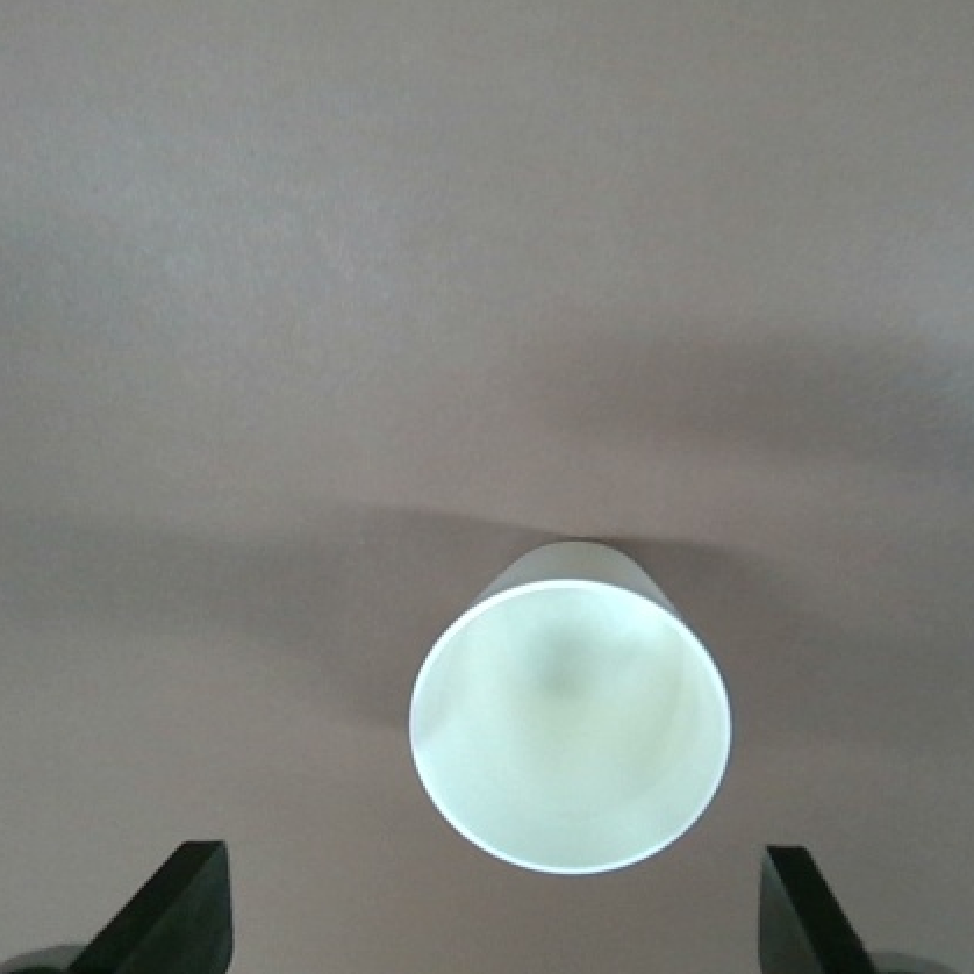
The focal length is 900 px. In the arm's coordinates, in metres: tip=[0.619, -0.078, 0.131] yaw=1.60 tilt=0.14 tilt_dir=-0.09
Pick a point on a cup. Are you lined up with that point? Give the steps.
Cup: pixel (568, 705)
Spot straight below the gripper: (526, 650)
Offset right in the image ~ 0.013 m
Offset up in the image ~ -0.019 m
Image right, in the arm's axes = (cos(yaw), sin(yaw)) = (cos(1.60), sin(1.60)) = (-0.029, 1.000)
Image up, in the arm's axes = (-sin(yaw), cos(yaw)) = (-1.000, -0.029)
Move = offset right * image right + offset up * image up = 0.013 * (-0.029, 1.000) + (-0.019) * (-1.000, -0.029) = (0.019, 0.014) m
Goal = tip + move = (0.619, -0.078) + (0.019, 0.014) = (0.638, -0.064) m
Distance to move = sqrt(0.019**2 + 0.014**2) = 0.024 m
Lined up (within 0.02 m)? 0.024 >= 0.02, so no
